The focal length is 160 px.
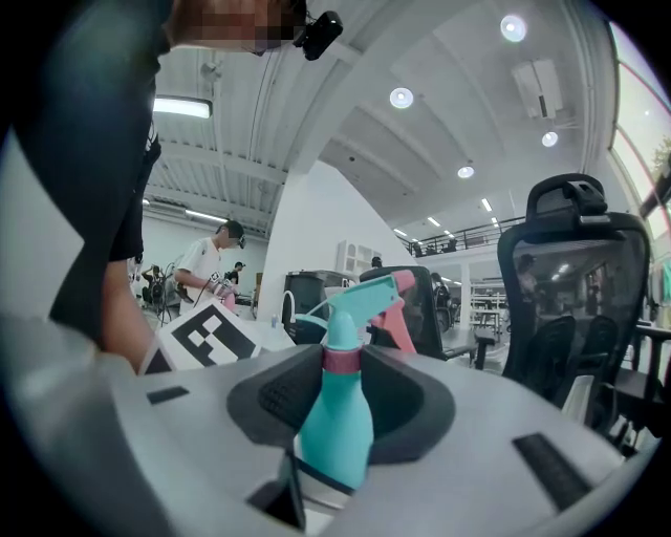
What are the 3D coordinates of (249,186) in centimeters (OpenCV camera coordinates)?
(-173.8, -152.1, 252.9)

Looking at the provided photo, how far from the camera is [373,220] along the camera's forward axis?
365.2 centimetres

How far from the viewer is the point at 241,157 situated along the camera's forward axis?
1.842 meters

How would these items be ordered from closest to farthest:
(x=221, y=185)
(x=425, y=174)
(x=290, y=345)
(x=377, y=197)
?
(x=290, y=345) < (x=221, y=185) < (x=425, y=174) < (x=377, y=197)

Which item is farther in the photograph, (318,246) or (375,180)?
(375,180)

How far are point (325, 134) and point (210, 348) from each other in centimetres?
184.3

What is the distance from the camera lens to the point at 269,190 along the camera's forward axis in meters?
2.690

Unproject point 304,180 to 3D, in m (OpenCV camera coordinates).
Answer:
(-0.494, -1.147, 1.920)

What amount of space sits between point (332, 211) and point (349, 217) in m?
0.415

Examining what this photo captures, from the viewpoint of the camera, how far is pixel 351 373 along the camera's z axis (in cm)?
10.0

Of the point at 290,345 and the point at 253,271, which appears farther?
the point at 253,271

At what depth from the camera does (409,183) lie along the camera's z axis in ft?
16.561

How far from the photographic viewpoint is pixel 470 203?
14.054 ft

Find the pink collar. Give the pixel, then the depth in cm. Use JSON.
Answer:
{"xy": [341, 360], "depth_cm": 10.0}

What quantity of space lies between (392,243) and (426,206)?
2.734 m

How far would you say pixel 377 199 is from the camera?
584.2cm

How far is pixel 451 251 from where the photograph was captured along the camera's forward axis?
4839mm

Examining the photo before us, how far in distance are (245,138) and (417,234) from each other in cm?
633.0
